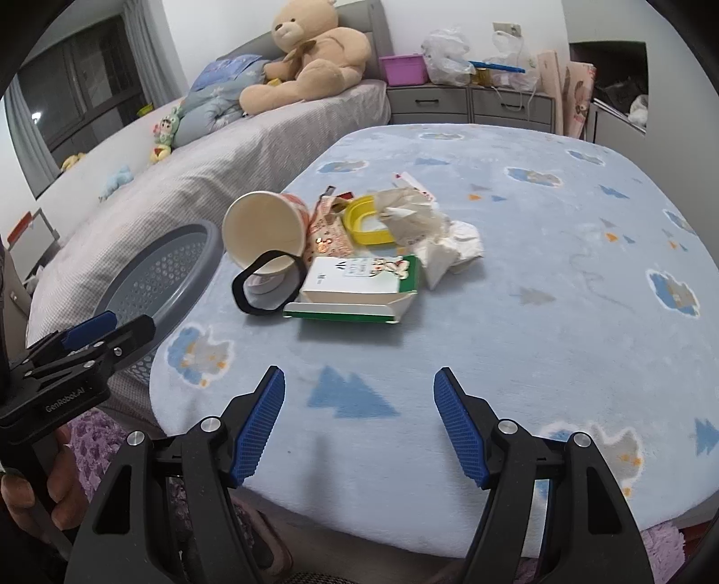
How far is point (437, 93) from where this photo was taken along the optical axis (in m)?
1.123

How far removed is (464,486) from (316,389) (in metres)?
0.107

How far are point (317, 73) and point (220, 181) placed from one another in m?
0.691

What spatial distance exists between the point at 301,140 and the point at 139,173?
1360 millimetres

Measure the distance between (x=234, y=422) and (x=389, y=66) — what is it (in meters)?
1.667

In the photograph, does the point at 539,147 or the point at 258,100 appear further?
the point at 258,100

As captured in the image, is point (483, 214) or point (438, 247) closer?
point (438, 247)

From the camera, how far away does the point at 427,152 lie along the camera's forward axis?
1.305 ft

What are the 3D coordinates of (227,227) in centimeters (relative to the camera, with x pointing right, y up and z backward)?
(-11.0, 6.2, -20.6)

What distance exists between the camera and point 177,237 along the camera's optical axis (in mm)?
381

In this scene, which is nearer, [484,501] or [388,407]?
[484,501]

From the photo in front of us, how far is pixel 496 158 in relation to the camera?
35.0 centimetres

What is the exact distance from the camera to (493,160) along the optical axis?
1.139 feet

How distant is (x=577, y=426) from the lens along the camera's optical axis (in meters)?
0.113

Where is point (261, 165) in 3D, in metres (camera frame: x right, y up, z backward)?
(-0.263, 0.362, -0.638)

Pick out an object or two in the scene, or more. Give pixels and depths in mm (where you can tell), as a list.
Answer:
- purple rug (90, 445)
- black ring (265, 288)
- tipped red paper cup (265, 236): 214 mm
- yellow ring (364, 220)
- blue table (562, 288): 178 mm

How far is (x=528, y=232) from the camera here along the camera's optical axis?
0.746 ft

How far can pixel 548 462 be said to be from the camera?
0.060 m
